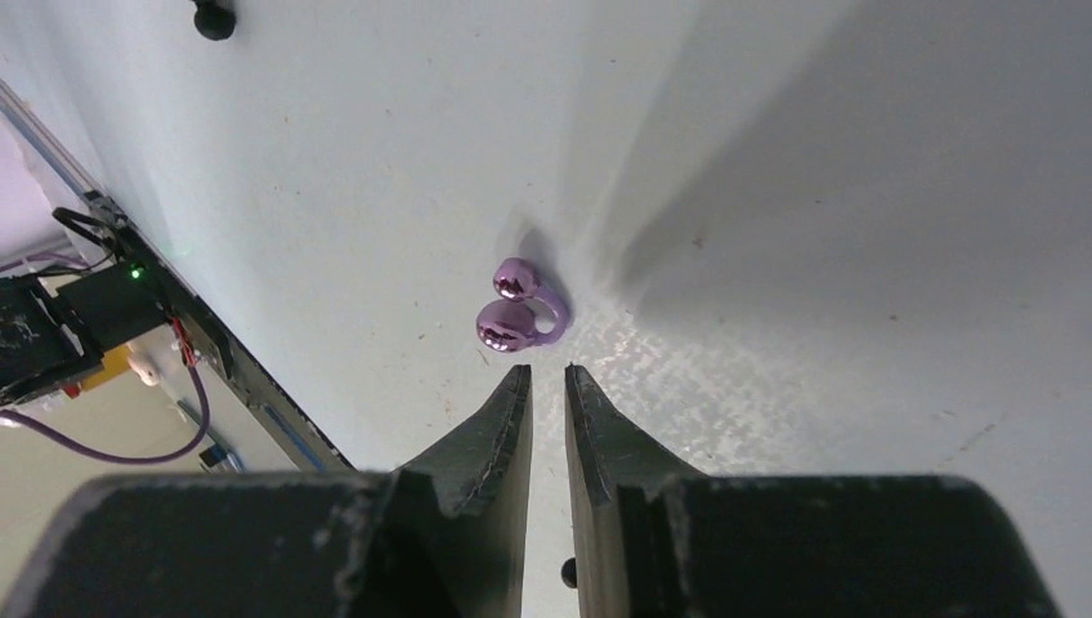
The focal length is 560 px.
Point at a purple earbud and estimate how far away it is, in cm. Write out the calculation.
Pixel: (510, 334)
Opposite edges: (510, 352), (540, 276)
Size in the image = sqrt((540 - 510)**2 + (352 - 276)**2) = 82 px
Physical size ~ 2.3 cm
Distance from the camera = focal length * physical size / size in the image = 560 * 2.3 / 82 = 15.7 cm
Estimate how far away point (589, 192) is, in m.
0.136
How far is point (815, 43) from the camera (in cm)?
9.0
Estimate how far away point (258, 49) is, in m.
0.198
